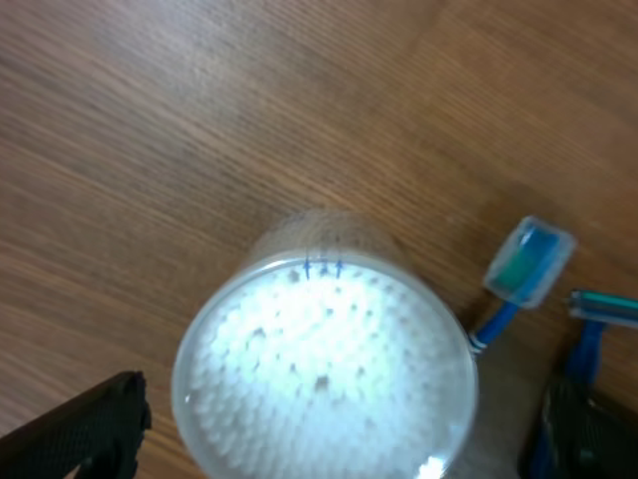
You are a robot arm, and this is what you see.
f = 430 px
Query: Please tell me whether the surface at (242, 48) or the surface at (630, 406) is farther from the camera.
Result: surface at (630, 406)
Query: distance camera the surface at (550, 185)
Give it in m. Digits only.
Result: 0.180
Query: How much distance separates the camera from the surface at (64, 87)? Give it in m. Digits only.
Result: 0.178
